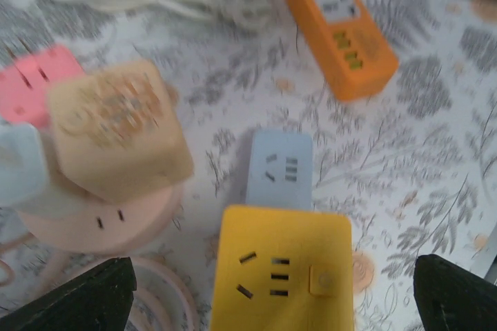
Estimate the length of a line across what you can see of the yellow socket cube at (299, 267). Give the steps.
Real size ≈ 5.9 cm
Opposite edges: (215, 267), (351, 267)
Size in the image = 351 - 215 = 136 px
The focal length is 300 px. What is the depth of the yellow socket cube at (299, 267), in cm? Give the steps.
Depth = focal length × real size / size in the image = 300 × 5.9 / 136 = 13.0 cm
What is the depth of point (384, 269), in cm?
21.5
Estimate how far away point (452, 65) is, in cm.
28.6
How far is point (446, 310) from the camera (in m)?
0.08
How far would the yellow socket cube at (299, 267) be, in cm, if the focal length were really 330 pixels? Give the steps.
Depth = focal length × real size / size in the image = 330 × 5.9 / 136 = 14.3 cm
